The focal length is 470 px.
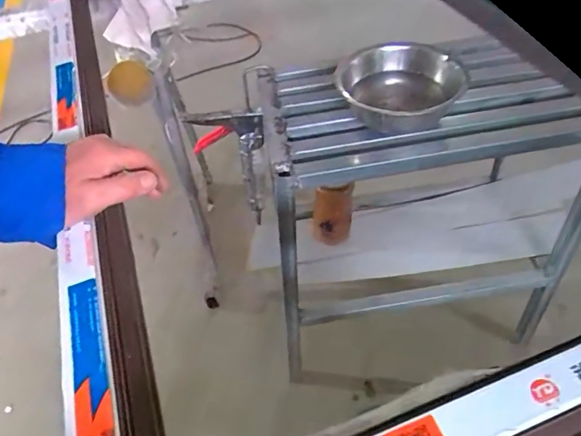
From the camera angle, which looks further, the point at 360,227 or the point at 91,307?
the point at 360,227

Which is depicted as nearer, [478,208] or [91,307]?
[91,307]

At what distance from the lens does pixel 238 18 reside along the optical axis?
224.7 cm

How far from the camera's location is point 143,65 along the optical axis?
1008 mm

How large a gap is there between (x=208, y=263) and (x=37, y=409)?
0.657 m

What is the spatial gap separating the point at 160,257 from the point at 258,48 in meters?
1.203

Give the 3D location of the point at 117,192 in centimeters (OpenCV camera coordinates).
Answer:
(-15.5, -2.2, 41.8)

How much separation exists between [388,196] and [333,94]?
464 millimetres

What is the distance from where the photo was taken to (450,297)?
3.300 feet

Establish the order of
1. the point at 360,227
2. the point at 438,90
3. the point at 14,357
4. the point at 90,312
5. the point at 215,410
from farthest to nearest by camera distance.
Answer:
the point at 215,410 → the point at 14,357 → the point at 360,227 → the point at 438,90 → the point at 90,312

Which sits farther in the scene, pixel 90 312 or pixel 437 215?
pixel 437 215

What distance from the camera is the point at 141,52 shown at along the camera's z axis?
0.965 metres

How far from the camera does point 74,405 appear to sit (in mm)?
319

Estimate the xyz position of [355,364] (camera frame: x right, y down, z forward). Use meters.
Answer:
(0.161, 0.365, 1.159)

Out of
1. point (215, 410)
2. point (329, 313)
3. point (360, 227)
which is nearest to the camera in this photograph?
point (329, 313)

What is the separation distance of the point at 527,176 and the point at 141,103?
3.188 feet

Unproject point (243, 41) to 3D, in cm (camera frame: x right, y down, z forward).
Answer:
(-23.0, -87.0, 230.5)

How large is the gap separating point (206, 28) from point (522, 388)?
244.6 centimetres

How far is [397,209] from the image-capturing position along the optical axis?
1.193m

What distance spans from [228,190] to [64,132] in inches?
37.83

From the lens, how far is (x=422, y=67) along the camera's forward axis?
31.42 inches

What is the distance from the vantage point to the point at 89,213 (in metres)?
0.429

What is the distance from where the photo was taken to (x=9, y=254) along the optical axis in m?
1.470
